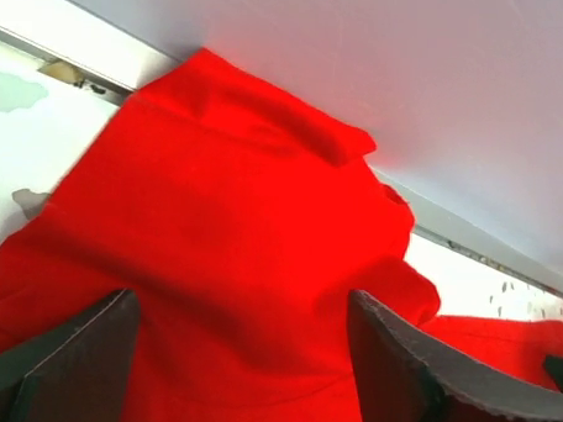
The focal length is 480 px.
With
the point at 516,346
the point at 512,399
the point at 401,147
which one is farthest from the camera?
the point at 516,346

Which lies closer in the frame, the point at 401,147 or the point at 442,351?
the point at 442,351

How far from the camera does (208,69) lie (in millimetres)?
183

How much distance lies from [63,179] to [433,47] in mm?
127

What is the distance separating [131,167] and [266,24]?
65 millimetres

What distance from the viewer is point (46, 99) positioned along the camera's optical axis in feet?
0.460

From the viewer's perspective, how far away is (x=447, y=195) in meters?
0.319

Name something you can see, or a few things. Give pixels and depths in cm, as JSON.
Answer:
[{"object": "back wall", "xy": [358, 43], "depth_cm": 16.7}]

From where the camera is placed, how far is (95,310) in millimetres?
119

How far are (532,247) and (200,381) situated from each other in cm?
36.3

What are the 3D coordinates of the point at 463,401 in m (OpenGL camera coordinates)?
(0.026, -0.028, -0.069)

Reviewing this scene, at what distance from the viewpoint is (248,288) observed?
0.605 feet

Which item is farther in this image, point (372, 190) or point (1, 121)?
point (372, 190)

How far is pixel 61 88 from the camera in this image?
14.4cm

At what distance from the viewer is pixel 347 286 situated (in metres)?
0.234

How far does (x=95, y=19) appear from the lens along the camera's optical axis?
0.163 meters

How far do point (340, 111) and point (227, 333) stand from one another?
0.360 ft

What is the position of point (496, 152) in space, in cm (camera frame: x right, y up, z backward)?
(10.8, 2.9, -24.4)
